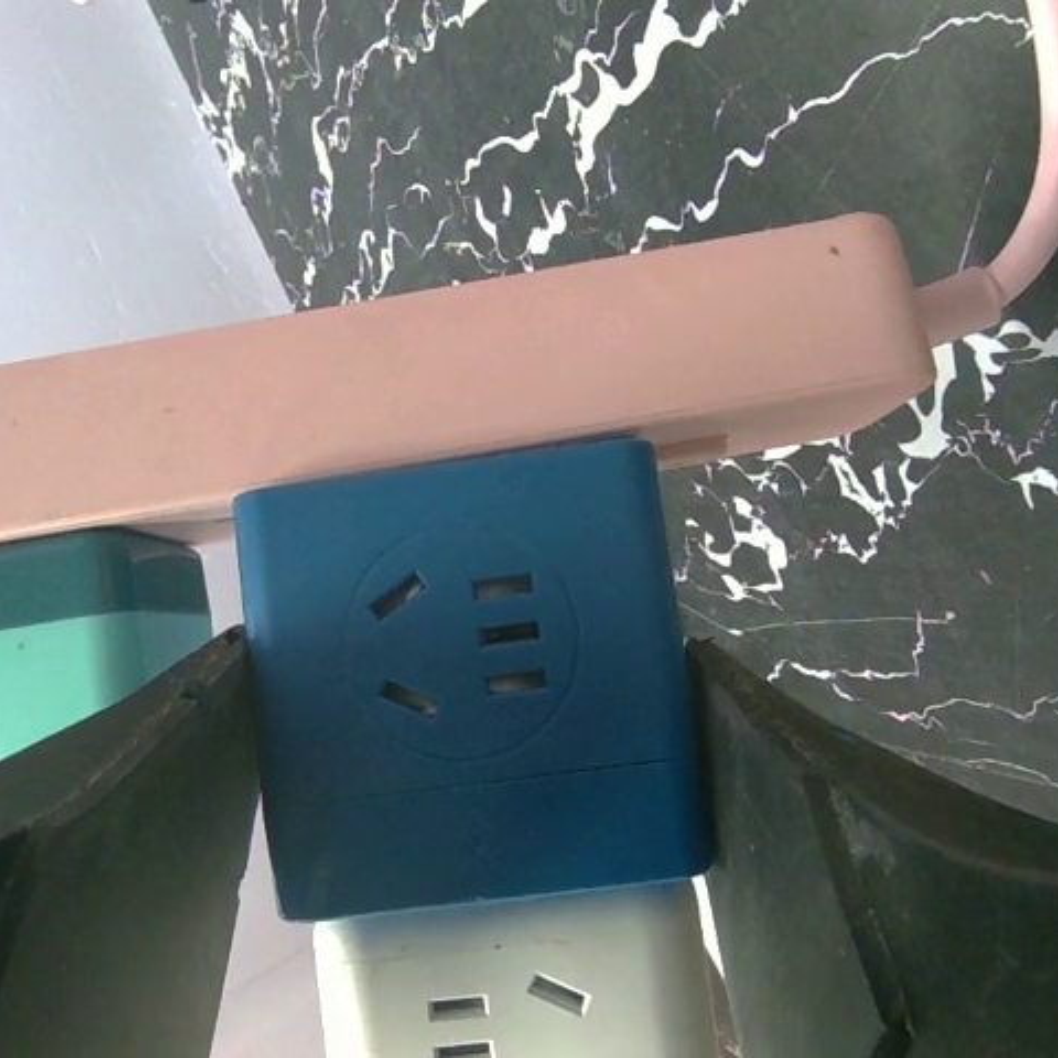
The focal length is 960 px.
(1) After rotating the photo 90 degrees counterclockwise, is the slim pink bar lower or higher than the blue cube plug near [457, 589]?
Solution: higher
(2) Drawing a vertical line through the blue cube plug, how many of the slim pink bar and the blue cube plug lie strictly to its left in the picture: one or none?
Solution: none
